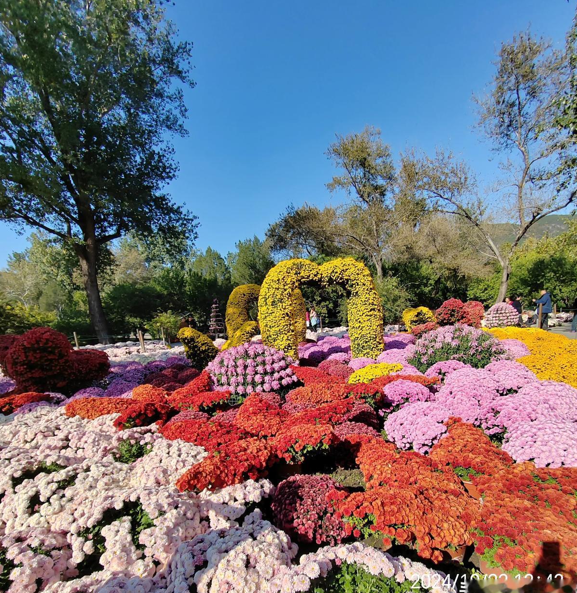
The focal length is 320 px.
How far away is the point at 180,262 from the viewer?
64.6ft

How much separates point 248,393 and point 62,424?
95.5 inches

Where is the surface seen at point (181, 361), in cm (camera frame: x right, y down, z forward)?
(-311, 188, 928)

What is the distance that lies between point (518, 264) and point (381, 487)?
22.8 metres

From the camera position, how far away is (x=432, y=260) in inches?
883

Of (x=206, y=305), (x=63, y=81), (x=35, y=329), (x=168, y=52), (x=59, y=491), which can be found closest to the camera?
(x=59, y=491)

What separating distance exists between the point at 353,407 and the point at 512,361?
3.20m

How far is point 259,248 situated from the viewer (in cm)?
2489

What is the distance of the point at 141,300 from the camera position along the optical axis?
69.7 ft

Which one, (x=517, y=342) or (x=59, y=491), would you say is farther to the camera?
(x=517, y=342)

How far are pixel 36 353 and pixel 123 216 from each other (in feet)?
37.2

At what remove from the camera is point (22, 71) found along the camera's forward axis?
12.1 meters

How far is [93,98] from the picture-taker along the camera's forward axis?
13731 millimetres

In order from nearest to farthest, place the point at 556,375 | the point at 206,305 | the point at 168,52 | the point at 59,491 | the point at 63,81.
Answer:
1. the point at 59,491
2. the point at 556,375
3. the point at 63,81
4. the point at 168,52
5. the point at 206,305

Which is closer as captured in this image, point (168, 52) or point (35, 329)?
point (35, 329)

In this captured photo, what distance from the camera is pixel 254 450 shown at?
281 centimetres

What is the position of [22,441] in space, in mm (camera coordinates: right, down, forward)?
(-2867, 1564, 3415)

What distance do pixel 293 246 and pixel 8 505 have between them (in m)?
22.5

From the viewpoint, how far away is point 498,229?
23185 millimetres

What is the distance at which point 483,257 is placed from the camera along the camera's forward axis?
23689 mm

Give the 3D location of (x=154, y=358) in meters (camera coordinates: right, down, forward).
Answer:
(-4.35, 2.00, 10.33)

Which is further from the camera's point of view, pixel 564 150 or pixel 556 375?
pixel 564 150

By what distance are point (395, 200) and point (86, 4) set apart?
59.8 ft
